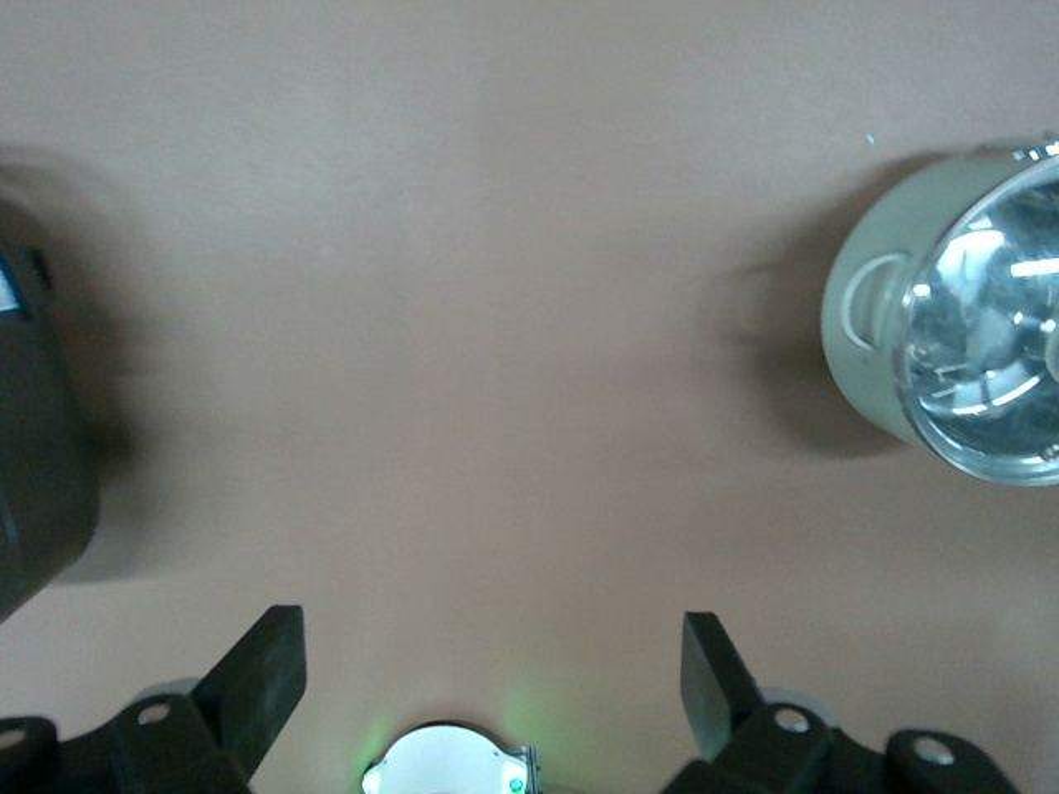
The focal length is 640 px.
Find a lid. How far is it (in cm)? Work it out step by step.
Location: (977, 363)
Endpoints: (977, 204), (977, 475)
Size in pixels = 475 - 204 = 271 px
True size ~ 19.7 cm
Distance from the camera = focal length * true size / size in pixels = 640 * 19.7 / 271 = 46.5 cm
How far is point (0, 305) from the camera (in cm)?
47.8
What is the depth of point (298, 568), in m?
0.653
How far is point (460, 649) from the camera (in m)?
0.686
